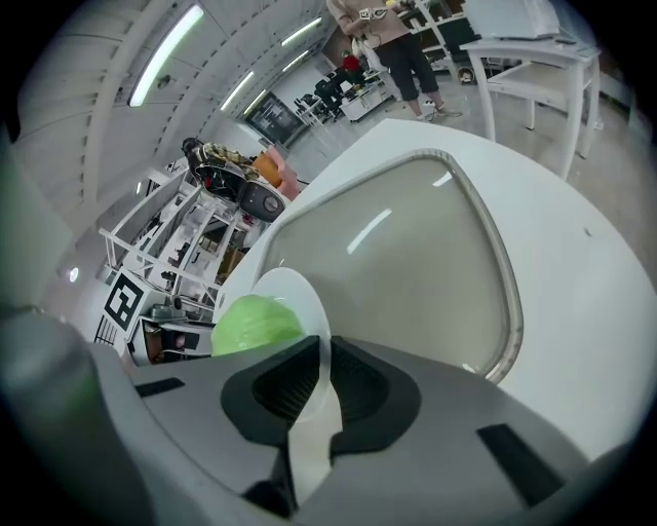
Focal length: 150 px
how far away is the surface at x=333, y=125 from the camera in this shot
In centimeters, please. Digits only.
342.5
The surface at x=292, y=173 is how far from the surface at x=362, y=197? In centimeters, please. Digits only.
214.7
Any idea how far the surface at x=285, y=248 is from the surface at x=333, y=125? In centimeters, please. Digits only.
478.7
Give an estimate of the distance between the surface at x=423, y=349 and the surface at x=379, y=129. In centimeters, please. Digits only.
39.7
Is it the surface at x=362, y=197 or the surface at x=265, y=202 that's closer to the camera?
surface at x=362, y=197
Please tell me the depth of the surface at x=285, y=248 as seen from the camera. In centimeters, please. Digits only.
29.4
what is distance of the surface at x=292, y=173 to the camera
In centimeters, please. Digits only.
195.7
